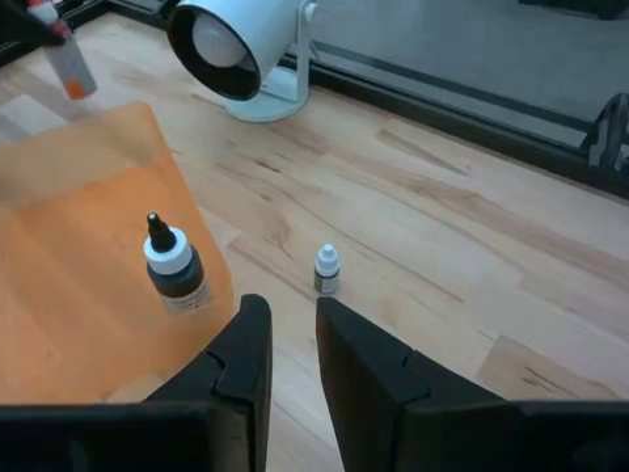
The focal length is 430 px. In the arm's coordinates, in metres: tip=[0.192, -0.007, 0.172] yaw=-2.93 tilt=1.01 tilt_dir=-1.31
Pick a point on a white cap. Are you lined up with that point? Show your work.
White cap: at (328, 255)
Spot straight below the gripper: (297, 460)
Gap right in the picture ≈ 0.030 m
Gap up in the picture ≈ 0.130 m
Picture right, in the arm's axes = (cos(yaw), sin(yaw)) = (cos(-2.93), sin(-2.93)) = (-0.978, -0.210)
Picture up, in the arm's axes = (-sin(yaw), cos(yaw)) = (0.210, -0.978)
Move = gap right * picture right + gap up * picture up = 0.030 * (-0.978, -0.210) + 0.130 * (0.210, -0.978) = (-0.002, -0.133) m
Target = tip + move = (0.192, -0.007) + (-0.002, -0.133) = (0.190, -0.140) m
Distance to move = sqrt((-0.002)^2 + (-0.133)^2) = 0.133 m
Lined up (within 0.02 m)? 0.133 >= 0.02, so no
